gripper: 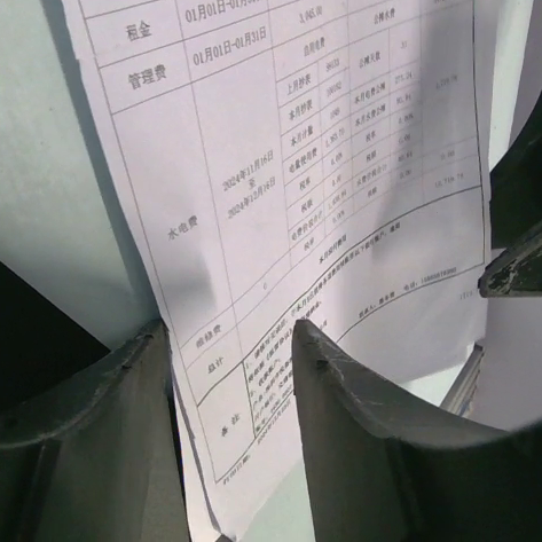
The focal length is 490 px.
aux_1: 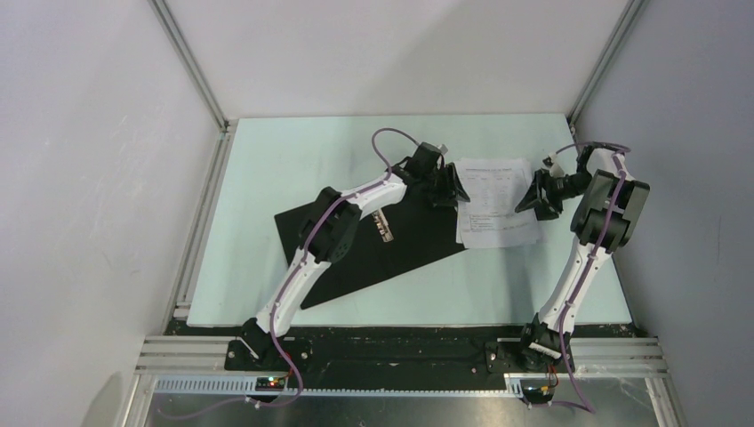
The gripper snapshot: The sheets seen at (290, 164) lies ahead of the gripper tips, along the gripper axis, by 61 mm.
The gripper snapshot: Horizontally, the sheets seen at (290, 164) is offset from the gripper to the right.
